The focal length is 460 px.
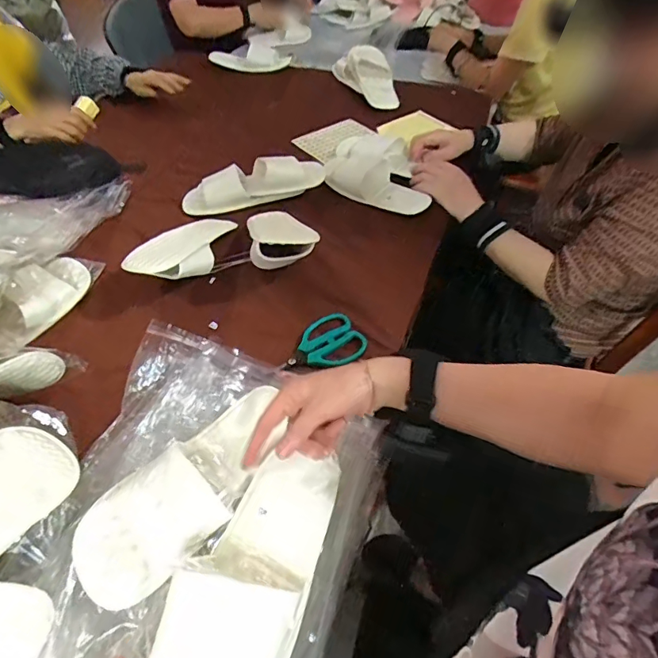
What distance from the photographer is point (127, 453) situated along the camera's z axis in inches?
20.22

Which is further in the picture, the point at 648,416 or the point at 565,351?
the point at 565,351

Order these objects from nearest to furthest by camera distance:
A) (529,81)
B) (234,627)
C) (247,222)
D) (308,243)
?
1. (234,627)
2. (308,243)
3. (247,222)
4. (529,81)

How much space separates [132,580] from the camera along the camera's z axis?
427 millimetres

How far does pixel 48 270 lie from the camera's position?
2.390ft

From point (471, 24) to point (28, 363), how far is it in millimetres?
1900

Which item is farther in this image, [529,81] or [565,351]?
[529,81]

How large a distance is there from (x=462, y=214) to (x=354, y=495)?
59.1 cm

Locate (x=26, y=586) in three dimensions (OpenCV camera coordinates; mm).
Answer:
(-275, 234, 417)

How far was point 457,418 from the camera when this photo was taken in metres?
0.42

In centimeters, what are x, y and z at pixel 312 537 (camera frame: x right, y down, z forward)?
(-1.6, 20.4, 45.1)

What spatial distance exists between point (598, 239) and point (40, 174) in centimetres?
101.7

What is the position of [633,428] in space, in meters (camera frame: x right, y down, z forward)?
(0.235, 0.077, 0.356)

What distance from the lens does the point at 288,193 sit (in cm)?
86.0

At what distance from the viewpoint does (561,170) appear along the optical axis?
0.95m

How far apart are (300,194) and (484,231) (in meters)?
0.34

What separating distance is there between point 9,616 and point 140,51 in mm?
1929

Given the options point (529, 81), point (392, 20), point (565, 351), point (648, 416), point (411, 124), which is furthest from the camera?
point (392, 20)

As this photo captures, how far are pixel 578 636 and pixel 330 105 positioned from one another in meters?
1.26

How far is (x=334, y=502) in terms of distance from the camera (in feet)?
1.52

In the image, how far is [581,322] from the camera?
86.5cm

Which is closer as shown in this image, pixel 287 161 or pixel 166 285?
pixel 166 285

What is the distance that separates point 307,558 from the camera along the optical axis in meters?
0.44
